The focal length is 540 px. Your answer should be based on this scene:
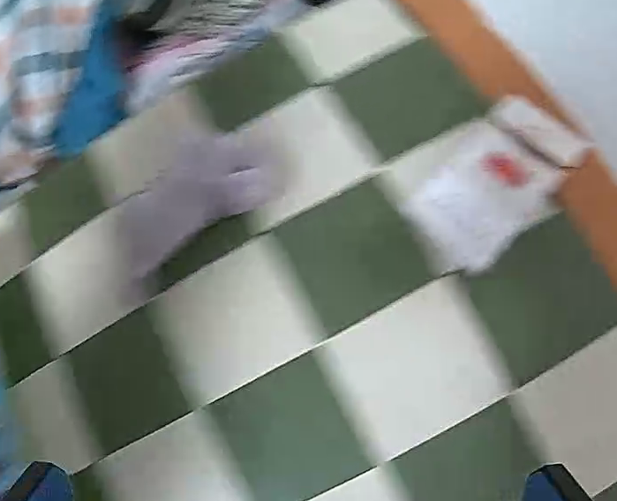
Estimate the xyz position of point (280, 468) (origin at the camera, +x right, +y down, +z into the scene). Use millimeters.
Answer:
(-15, 120, 283)

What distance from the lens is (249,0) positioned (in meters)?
0.83

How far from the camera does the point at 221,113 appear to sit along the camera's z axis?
36.0cm

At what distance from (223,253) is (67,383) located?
13.5 centimetres

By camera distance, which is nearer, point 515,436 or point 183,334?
point 515,436

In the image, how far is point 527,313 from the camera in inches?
11.11

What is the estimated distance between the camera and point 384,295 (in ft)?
0.99

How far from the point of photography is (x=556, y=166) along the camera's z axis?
0.963 feet

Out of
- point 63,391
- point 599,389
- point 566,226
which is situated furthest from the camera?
point 63,391

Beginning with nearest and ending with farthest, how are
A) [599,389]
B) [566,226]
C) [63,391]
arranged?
1. [599,389]
2. [566,226]
3. [63,391]

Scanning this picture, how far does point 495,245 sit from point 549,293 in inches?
1.63

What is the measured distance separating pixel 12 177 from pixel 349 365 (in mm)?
859

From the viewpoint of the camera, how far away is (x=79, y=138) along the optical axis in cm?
85.5

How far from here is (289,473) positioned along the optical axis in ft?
0.92

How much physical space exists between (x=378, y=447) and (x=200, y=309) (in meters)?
0.13

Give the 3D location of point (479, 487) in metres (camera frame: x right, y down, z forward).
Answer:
(0.092, 0.123, 0.259)

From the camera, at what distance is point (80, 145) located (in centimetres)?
86.9

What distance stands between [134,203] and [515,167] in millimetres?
222

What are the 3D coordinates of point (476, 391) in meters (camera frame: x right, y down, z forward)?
(0.090, 0.074, 0.275)

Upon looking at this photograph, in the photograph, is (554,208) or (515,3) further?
(515,3)

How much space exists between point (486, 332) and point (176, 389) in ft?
0.59

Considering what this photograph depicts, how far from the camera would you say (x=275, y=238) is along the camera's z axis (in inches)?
12.76

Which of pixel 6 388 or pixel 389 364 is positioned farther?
pixel 6 388
